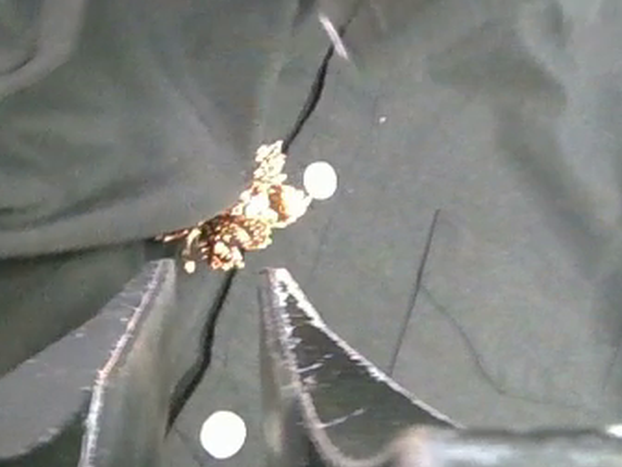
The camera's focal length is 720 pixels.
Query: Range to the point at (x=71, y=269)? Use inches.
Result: 7 in.
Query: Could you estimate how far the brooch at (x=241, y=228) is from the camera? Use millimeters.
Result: 194 mm.
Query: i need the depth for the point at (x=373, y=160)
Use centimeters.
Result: 24 cm.
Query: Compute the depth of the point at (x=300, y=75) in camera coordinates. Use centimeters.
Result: 23 cm.
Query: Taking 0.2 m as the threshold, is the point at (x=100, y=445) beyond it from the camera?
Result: Nope.
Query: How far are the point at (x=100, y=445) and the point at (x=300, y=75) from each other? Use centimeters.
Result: 17 cm.
